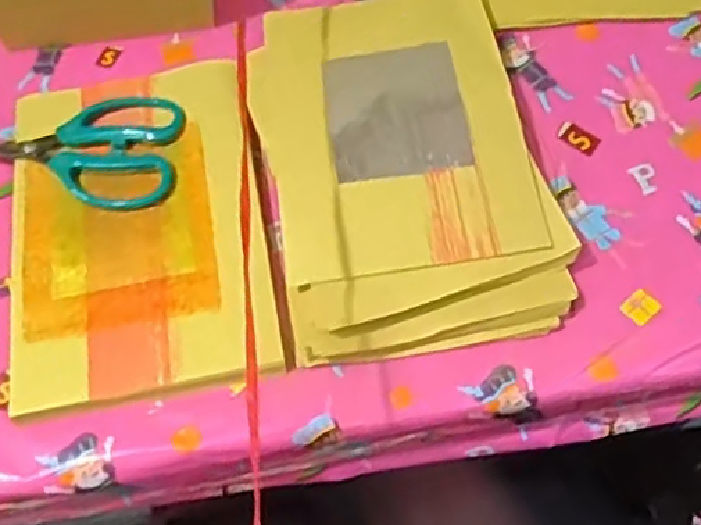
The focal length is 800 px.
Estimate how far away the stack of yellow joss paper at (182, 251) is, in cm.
53.4
